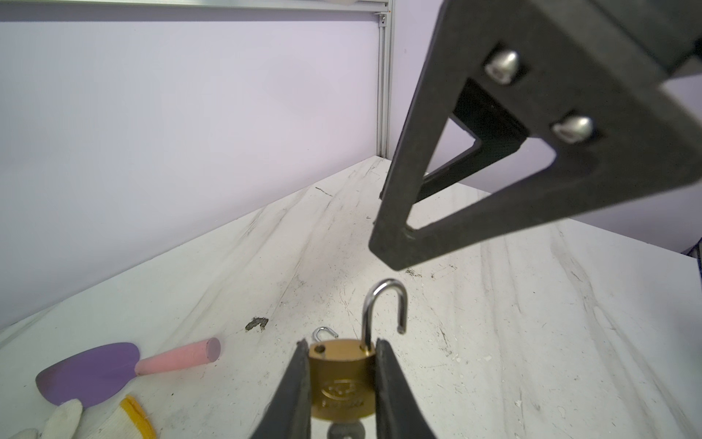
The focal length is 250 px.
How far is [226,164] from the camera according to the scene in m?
0.540

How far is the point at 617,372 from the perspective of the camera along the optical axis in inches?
11.14

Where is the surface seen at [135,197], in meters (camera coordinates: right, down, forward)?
(-0.385, -0.033, 0.453)

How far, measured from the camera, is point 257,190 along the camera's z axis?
0.610m

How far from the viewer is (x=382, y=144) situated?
2.821 ft

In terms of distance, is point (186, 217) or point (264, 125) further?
point (264, 125)

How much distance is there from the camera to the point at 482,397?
27.0 centimetres

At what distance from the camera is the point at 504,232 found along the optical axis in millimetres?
75

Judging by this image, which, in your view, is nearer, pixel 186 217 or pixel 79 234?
pixel 79 234

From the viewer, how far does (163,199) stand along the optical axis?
1.592ft

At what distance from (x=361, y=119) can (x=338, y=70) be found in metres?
0.157

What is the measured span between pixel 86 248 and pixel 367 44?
763 mm

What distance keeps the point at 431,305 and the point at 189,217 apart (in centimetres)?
50.2

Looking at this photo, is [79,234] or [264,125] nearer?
[79,234]

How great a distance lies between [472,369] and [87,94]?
2.101ft

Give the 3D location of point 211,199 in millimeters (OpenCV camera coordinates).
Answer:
(-294, -34, 545)

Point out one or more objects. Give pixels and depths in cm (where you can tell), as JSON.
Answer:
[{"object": "brass padlock", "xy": [344, 374], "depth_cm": 7.7}, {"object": "grey key", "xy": [346, 431]}]

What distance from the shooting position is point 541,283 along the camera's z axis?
38.9cm
